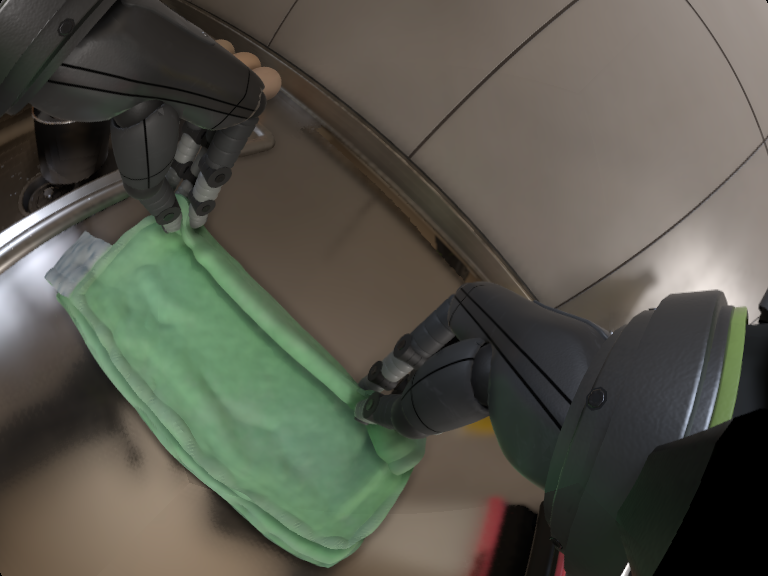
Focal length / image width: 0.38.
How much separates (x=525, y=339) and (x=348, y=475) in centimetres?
11.7

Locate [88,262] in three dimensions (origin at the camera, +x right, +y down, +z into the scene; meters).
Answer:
(-0.147, -0.013, 0.089)

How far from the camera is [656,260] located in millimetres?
272

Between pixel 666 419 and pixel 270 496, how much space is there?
0.137m

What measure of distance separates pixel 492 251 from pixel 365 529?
33.6 cm

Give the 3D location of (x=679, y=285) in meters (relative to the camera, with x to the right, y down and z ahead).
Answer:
(0.438, -0.004, 0.266)

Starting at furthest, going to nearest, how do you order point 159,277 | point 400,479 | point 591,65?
point 591,65 → point 400,479 → point 159,277

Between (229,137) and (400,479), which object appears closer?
(229,137)

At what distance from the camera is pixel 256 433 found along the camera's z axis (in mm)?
112

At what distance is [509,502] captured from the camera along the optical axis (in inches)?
7.45

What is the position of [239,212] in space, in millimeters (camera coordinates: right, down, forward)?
(-103, -54, 183)

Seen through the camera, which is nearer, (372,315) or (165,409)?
(165,409)

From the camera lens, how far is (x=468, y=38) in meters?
0.237

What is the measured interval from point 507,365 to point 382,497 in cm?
11.8

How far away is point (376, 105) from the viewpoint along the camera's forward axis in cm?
32.4

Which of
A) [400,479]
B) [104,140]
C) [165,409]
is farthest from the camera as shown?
[104,140]

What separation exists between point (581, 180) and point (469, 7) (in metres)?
0.250

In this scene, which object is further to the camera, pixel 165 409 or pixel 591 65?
pixel 591 65

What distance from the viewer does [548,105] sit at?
24.7cm

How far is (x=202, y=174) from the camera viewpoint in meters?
0.110

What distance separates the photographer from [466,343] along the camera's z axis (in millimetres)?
80

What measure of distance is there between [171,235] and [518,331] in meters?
0.170

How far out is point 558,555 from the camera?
12.8cm
